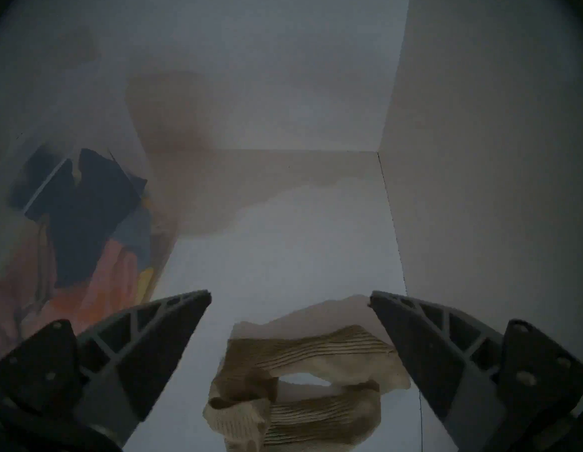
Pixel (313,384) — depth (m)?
around 0.228 m

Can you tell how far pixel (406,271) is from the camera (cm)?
around 29.4 cm

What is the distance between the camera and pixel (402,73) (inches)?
around 12.3 in

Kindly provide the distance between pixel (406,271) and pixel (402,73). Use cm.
around 27.1 cm

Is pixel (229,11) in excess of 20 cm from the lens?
yes

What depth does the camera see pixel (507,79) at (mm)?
around 118 mm

